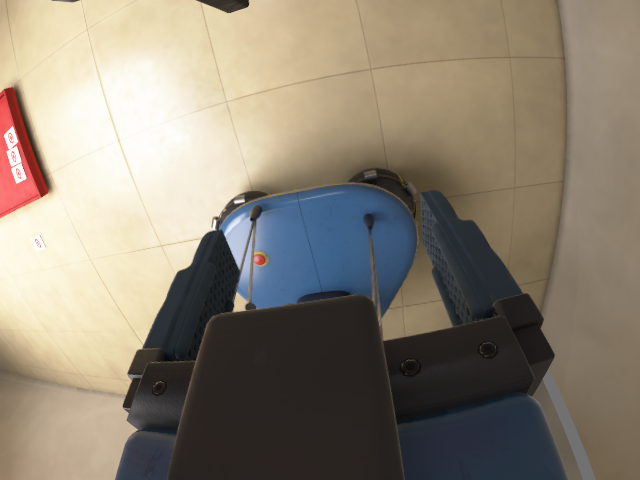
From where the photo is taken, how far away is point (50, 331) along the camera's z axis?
5.352ft

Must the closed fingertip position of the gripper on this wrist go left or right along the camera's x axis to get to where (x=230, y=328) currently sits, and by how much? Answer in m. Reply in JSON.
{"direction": "left", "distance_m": 0.017}

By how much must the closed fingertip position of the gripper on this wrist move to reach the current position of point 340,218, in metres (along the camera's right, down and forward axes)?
(0.049, -0.051, 0.657)

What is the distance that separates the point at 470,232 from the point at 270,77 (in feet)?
3.086

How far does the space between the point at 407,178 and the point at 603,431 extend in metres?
1.183

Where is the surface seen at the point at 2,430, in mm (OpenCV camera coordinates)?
(-2713, 1628, 1517)

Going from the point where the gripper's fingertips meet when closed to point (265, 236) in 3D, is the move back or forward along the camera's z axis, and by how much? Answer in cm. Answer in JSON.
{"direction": "forward", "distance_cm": 69.5}

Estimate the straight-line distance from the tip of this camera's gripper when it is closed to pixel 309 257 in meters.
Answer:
0.722

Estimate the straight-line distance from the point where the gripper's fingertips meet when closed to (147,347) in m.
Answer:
0.094

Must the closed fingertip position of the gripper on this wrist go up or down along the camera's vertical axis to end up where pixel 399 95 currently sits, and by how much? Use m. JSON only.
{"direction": "up", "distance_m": 0.428}

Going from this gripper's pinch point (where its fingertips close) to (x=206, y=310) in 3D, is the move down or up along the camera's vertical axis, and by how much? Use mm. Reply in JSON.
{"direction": "down", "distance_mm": 31}

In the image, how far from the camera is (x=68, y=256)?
128.9 cm

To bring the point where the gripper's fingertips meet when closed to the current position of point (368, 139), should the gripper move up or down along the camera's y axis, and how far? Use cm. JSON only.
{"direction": "up", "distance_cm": 30.7}

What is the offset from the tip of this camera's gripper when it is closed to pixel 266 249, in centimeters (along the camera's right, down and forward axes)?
(-14.5, 2.8, 71.5)

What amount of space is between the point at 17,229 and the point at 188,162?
1.205 m

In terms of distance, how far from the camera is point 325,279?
0.911 m

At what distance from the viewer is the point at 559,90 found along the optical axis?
821 mm

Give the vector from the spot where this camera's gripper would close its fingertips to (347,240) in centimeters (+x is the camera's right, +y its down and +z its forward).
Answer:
(6.9, 0.4, 68.7)

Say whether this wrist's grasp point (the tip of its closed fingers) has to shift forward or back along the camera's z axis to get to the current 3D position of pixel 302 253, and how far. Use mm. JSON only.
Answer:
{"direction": "forward", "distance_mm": 715}

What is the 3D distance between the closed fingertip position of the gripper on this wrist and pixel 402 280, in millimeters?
788
